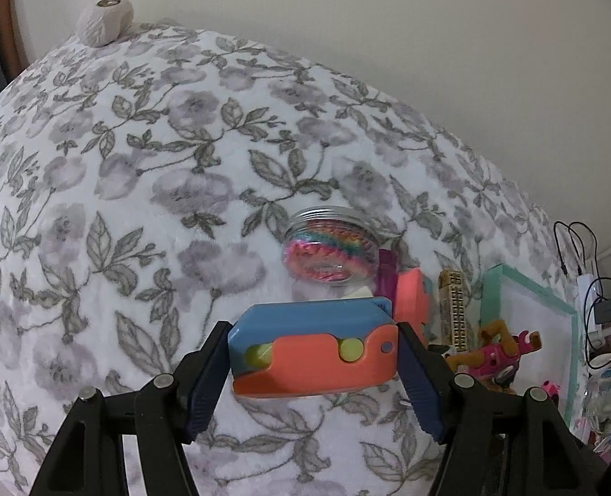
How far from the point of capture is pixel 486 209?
1.060 ft

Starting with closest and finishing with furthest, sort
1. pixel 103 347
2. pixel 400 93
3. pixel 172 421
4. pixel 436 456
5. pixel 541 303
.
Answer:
1. pixel 172 421
2. pixel 103 347
3. pixel 436 456
4. pixel 541 303
5. pixel 400 93

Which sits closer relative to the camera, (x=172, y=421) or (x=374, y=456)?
(x=172, y=421)

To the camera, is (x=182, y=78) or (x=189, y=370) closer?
(x=189, y=370)

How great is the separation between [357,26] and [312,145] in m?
0.240

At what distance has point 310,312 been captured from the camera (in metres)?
0.109

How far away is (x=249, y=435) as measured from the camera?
16.7cm

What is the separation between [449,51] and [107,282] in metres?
0.505

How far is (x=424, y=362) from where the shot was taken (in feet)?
0.276

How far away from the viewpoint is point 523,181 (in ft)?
1.315

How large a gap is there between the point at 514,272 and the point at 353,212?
0.230 m

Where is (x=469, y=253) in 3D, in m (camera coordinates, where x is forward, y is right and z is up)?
(0.284, 0.192, -0.006)

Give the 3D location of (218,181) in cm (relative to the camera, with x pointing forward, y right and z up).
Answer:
(24.3, -8.1, 6.1)

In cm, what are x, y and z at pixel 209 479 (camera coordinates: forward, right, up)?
(14.3, -7.3, -17.2)

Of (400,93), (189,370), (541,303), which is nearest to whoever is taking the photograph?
(189,370)

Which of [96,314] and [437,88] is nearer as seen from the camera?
[96,314]

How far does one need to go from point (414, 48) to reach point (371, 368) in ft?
1.418

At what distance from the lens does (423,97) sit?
373 millimetres

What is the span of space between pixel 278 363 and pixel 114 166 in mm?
255

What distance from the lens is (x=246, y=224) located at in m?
0.233

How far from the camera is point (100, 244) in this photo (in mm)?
193

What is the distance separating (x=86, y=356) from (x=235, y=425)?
5.11 inches

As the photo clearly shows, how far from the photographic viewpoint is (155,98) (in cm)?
27.0
